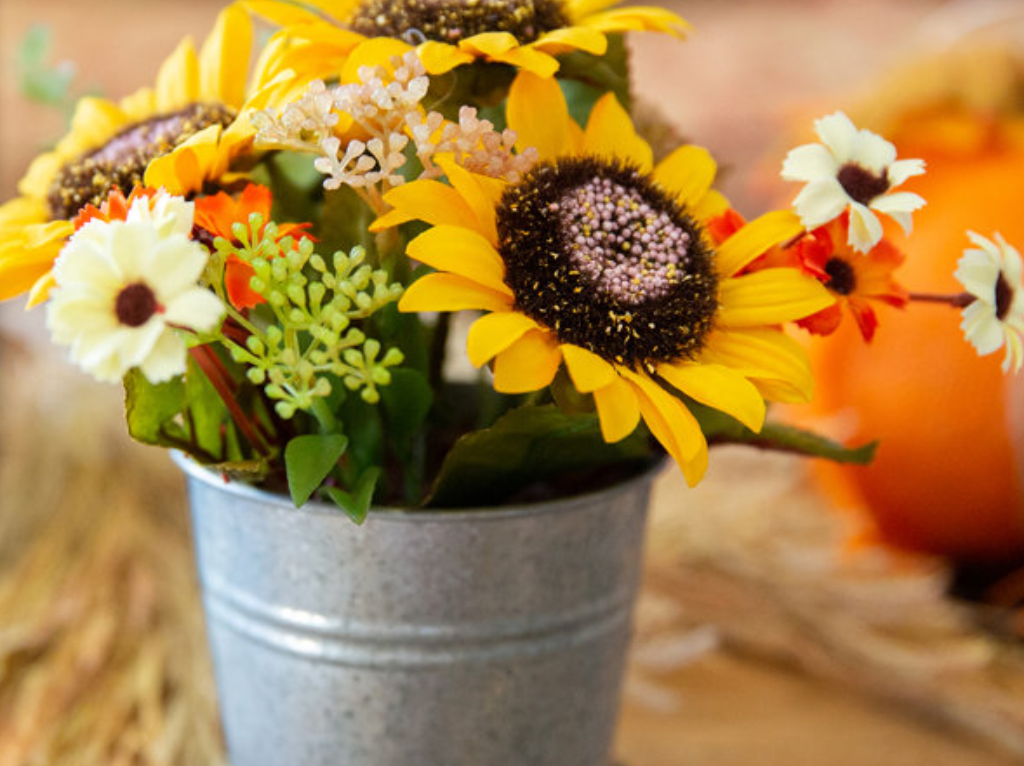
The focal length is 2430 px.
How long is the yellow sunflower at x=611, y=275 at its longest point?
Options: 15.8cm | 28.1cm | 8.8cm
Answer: 8.8cm
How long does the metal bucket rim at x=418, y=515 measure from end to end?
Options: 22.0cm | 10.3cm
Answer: 10.3cm
